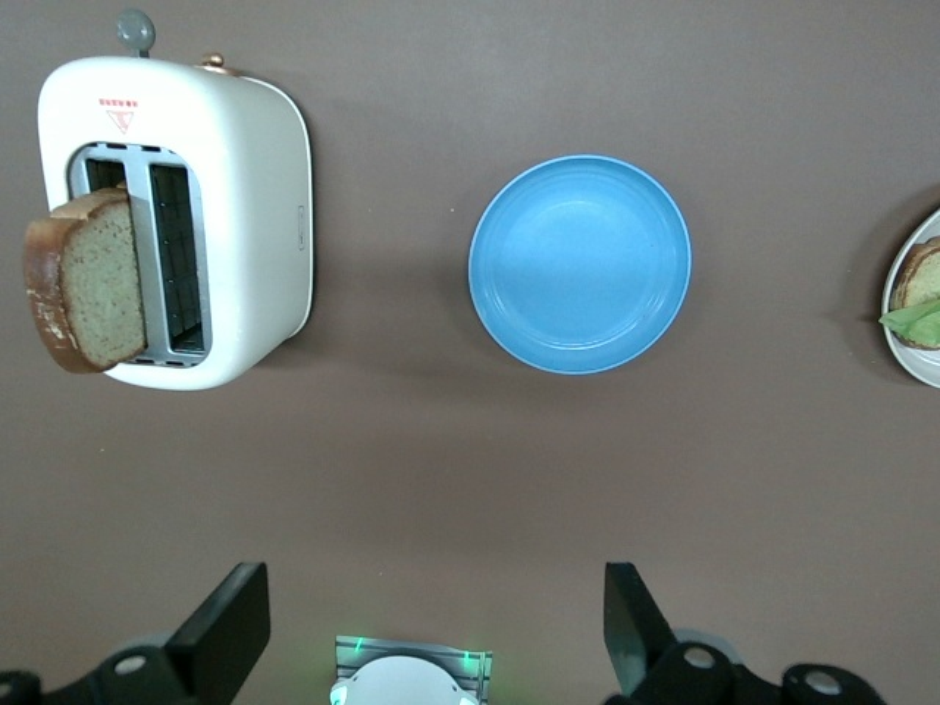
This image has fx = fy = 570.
If the toaster were dragged vertically to the bottom of the photo, would the bottom-left quarter contain it?
A) yes
B) no
A) yes
If the robot's leftward approach in the camera view was meant to end in line with the toaster, which error did it make, stopped short or overshot?
A) overshot
B) stopped short
B) stopped short
